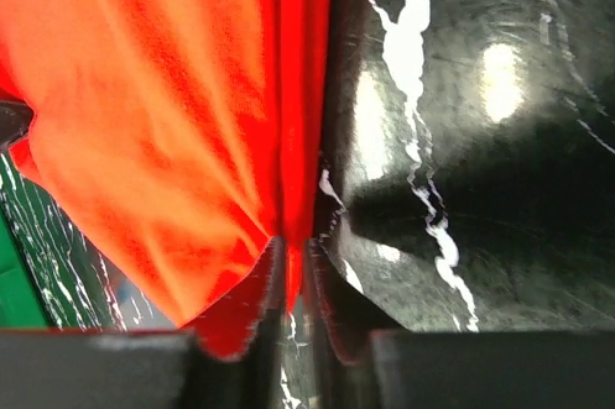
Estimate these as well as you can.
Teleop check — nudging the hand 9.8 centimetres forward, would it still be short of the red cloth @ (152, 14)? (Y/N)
N
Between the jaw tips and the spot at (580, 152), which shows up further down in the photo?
the jaw tips
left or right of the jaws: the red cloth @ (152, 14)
left
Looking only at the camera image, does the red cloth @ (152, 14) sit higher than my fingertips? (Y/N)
Y
